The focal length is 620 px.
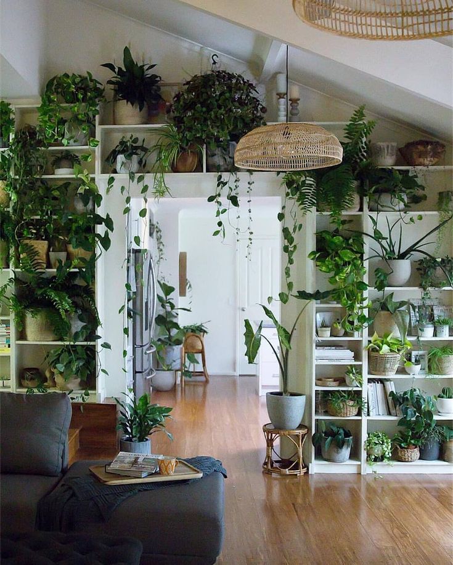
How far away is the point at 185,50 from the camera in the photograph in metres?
4.91

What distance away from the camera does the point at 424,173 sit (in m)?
4.82

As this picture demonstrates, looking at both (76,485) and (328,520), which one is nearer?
(76,485)

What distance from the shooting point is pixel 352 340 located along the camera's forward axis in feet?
15.9

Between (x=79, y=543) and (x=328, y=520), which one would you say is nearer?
(x=79, y=543)

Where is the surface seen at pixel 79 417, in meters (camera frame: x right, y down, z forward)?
(-1.12, 1.03, 4.73)

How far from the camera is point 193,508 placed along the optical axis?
9.52ft

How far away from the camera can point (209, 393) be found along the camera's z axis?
7750 millimetres

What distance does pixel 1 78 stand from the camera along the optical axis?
4.36 meters

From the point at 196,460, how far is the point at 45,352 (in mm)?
2028

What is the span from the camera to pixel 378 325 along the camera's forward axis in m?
4.76

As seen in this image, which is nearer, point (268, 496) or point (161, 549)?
point (161, 549)

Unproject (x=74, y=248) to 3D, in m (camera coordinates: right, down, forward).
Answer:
(-1.13, -0.26, 4.65)

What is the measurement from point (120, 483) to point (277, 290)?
6240 mm

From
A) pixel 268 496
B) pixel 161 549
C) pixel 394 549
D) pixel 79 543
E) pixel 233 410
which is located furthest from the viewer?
pixel 233 410

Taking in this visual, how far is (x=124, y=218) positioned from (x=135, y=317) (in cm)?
90

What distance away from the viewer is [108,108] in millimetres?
4977

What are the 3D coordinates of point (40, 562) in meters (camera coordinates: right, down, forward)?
(-0.61, 0.92, 2.04)

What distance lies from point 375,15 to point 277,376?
613cm

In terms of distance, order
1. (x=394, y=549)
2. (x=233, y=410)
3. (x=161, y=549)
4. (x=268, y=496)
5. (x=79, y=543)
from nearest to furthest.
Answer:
(x=79, y=543), (x=161, y=549), (x=394, y=549), (x=268, y=496), (x=233, y=410)

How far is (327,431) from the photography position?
15.6 ft

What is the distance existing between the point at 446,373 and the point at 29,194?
3481 mm

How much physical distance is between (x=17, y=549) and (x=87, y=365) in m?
2.71
